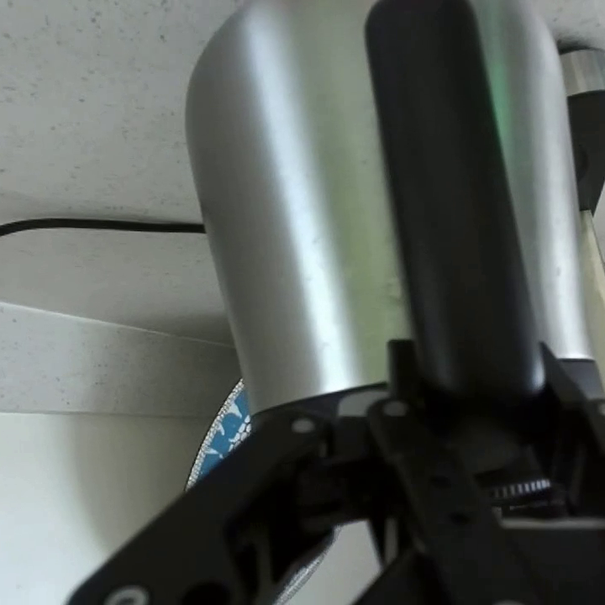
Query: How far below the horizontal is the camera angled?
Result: 17 deg.
